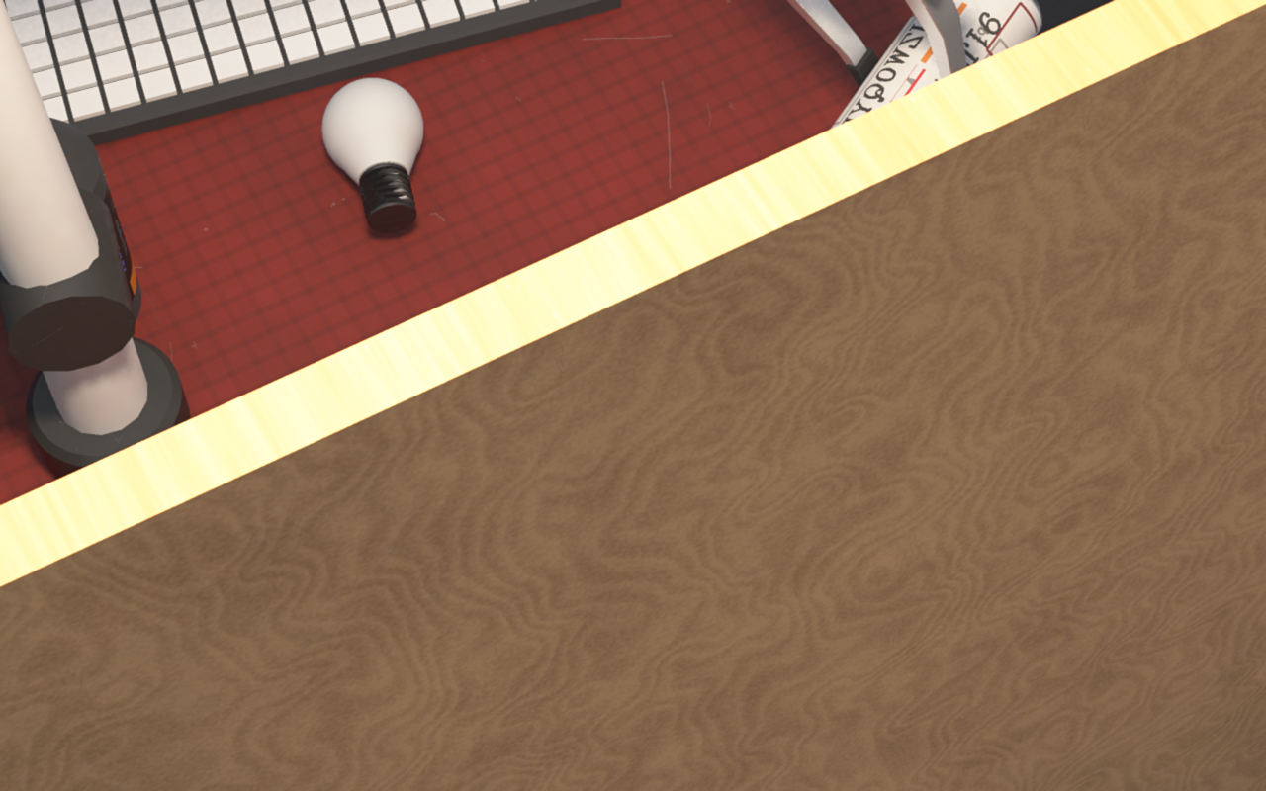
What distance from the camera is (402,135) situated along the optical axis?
53.87 inches

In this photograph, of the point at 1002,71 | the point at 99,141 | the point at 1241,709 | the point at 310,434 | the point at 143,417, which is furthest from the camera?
the point at 99,141

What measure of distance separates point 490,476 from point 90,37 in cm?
79.2

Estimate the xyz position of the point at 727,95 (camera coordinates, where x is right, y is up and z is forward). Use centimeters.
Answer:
(4.9, 15.6, 142.6)

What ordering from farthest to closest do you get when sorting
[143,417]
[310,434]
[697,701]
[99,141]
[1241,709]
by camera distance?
1. [99,141]
2. [143,417]
3. [1241,709]
4. [697,701]
5. [310,434]

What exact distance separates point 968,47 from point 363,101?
1.001 feet

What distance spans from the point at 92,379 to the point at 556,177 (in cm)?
27.8

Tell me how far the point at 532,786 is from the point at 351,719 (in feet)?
0.39

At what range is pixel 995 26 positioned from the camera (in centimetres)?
127.5

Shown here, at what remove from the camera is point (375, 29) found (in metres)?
1.43

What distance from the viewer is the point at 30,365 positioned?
120.9 cm

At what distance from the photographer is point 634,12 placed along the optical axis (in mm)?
1456

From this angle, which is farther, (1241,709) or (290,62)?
(290,62)

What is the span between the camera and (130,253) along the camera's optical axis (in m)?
1.38

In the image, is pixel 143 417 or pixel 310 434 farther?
pixel 143 417

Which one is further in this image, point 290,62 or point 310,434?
point 290,62

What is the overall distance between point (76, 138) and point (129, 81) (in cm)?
15.5

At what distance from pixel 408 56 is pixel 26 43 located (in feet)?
0.66

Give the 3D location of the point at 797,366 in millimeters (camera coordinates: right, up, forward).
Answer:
(45, 8, 747)

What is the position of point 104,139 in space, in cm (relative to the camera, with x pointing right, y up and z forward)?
(-27.3, 13.2, 141.4)

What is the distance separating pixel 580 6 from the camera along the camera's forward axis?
144.4 cm

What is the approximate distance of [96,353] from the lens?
3.988 ft

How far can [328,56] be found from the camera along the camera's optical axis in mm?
1428
